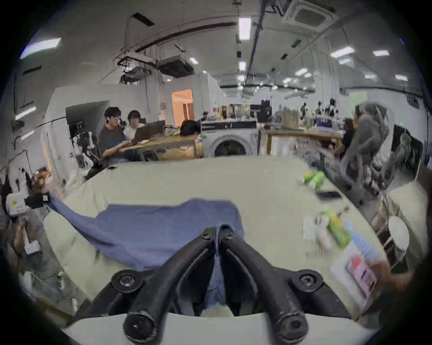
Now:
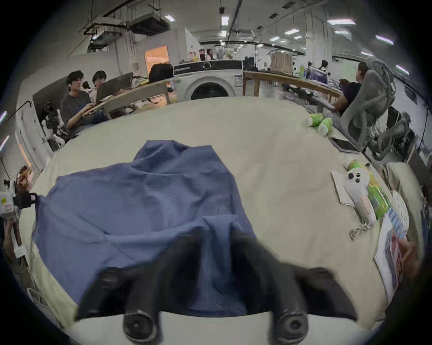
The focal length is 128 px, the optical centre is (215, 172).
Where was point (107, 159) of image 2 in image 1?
[160, 204]
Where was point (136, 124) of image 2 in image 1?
[176, 177]
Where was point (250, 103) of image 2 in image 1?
[262, 164]
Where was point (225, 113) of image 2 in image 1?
[242, 176]
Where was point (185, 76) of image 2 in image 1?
[211, 133]
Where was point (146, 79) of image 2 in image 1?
[178, 130]
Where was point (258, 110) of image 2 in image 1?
[266, 172]
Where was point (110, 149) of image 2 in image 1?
[159, 195]
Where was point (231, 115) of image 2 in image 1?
[246, 178]
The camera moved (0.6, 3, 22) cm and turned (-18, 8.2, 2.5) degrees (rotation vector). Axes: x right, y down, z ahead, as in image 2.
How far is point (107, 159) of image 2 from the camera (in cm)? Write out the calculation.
Match in image 1: (160, 204)
Lens distortion: too large to triangulate
Depth by eye ≈ 29.6 cm
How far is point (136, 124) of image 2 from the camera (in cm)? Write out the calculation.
Match in image 1: (176, 177)
Lens distortion: too large to triangulate
Depth by eye ≈ 49.0 cm
